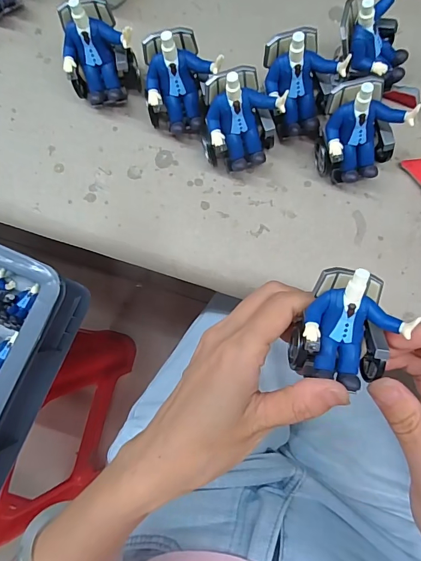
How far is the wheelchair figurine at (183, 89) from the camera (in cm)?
26.9
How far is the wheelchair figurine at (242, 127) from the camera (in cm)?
26.3
